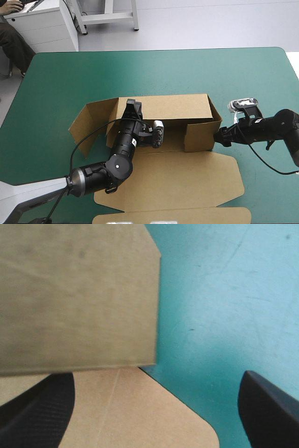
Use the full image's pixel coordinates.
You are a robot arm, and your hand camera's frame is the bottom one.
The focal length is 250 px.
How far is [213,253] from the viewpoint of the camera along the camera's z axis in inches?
8.40

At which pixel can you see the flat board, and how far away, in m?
(134, 413), 0.220 m

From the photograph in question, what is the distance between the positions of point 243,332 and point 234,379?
0.126 feet

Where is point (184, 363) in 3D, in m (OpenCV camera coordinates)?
(0.029, 0.023, 0.214)

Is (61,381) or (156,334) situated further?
(156,334)

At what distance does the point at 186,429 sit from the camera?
0.208 meters

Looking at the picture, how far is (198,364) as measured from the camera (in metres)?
0.211

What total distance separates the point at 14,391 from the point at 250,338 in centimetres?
22.5

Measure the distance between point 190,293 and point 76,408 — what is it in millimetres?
145

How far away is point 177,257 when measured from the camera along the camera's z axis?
0.221 m

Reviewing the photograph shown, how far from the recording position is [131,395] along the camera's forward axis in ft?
0.726

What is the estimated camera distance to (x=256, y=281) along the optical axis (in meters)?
0.203

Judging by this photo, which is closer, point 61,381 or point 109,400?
point 61,381

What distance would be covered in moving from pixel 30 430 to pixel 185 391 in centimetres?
14.4

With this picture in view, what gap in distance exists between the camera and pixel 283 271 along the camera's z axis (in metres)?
0.199

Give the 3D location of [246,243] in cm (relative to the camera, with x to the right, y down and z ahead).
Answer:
(8.1, -7.8, 20.7)

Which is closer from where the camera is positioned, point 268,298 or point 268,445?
point 268,445

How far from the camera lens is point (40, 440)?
0.308 feet
